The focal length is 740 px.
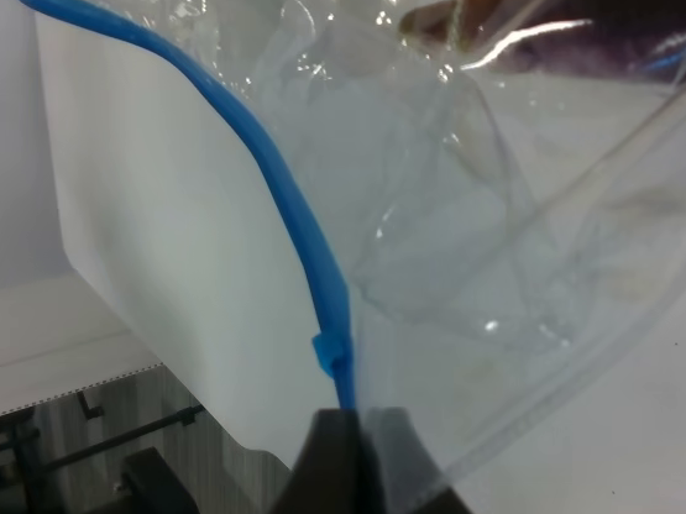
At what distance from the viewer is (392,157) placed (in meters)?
0.319

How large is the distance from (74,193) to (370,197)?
1.407ft

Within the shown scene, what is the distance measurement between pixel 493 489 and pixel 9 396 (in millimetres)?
1231

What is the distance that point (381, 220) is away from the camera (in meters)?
0.329

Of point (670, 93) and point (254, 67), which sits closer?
point (670, 93)

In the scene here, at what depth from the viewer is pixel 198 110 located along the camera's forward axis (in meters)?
0.453

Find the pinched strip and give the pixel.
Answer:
(299, 236)

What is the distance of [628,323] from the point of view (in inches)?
9.59

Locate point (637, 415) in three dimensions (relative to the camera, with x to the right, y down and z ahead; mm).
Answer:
(97, 52, 248)

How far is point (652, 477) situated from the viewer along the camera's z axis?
0.815 ft

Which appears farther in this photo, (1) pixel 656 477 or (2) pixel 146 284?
(2) pixel 146 284

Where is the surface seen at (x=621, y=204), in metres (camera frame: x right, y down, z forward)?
(0.087, -0.016, 0.238)

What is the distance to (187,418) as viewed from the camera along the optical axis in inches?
59.25

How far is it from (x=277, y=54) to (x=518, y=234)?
0.541 ft

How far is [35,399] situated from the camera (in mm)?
1370

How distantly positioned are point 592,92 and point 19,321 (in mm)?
1215

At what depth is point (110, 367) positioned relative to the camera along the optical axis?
56.97 inches

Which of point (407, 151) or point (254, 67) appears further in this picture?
point (254, 67)
